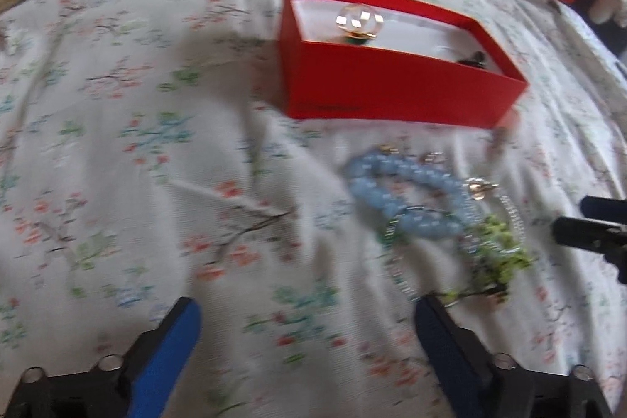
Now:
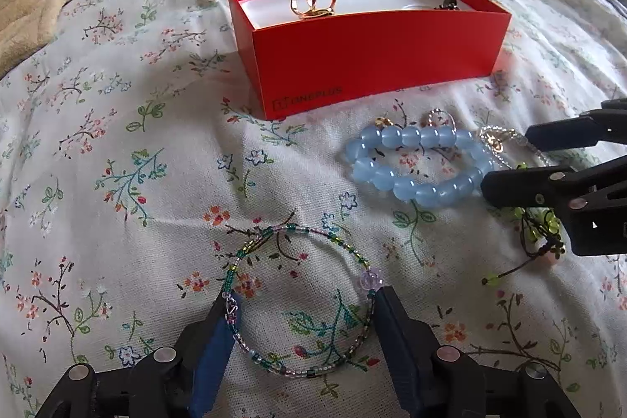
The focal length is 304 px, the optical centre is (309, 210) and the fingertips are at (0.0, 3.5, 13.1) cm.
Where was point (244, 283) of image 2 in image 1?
[241, 254]
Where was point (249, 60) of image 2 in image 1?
[286, 55]
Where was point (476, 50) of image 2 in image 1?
[487, 106]
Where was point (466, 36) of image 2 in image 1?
[482, 93]
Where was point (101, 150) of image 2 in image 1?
[130, 100]
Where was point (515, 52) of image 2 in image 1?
[522, 113]
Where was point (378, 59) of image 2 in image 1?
[400, 93]
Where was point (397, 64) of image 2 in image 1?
[415, 102]
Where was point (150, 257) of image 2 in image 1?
[162, 213]
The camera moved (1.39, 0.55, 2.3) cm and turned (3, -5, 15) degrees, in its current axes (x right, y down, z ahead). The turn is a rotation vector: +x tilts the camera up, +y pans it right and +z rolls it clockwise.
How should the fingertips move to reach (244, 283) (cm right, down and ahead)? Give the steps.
Same point in image 1: (241, 254)
Lens distortion: small
Corrected for the turn = (241, 254) rotated by (-3, 5, -15) degrees = (283, 282)
Shift in x = 283 - 244 = 39 px
Pixels from centre = 283 - 309 = -26 px
Depth = (focal length × move right - pixels from centre × move ahead) / shift = (304 × 1.39 - (-26) × 2.3) / 39 = (422.56 - (-59.8)) / 39 = 482.36 / 39 = 12.4 cm
Right of the camera ≈ -2.8 cm
Down from the camera ≈ 3.1 cm
From the fingertips = (right, down, depth) - fingertips = (-2.8, 3.1, 12.4) - (0.0, 3.5, 13.1) = (-2.8, -0.4, -0.7) cm
Would the fingertips close on that exact spot? maybe
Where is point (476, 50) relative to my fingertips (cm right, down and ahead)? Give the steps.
Same point in image 1: (487, 106)
Lens distortion: too large to triangulate
Estimated depth ≈ 16.4 cm
Right of the camera ≈ 11.5 cm
Down from the camera ≈ -11.0 cm
From the fingertips = (right, down, depth) - fingertips = (11.5, -11.0, 16.4) - (0.0, 3.5, 13.1) = (11.5, -14.5, 3.3) cm
Would the fingertips close on that exact spot? no
